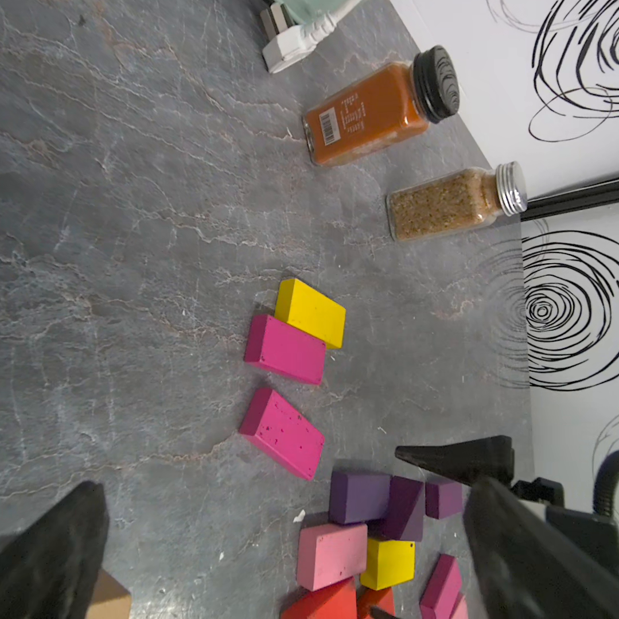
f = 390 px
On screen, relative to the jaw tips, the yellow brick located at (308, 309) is higher.
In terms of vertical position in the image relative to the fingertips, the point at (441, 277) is further up.
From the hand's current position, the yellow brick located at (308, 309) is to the right.
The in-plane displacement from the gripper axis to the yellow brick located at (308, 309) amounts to 0.017 meters right and 0.050 meters down.
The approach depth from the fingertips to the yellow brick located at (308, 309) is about 0.166 meters.
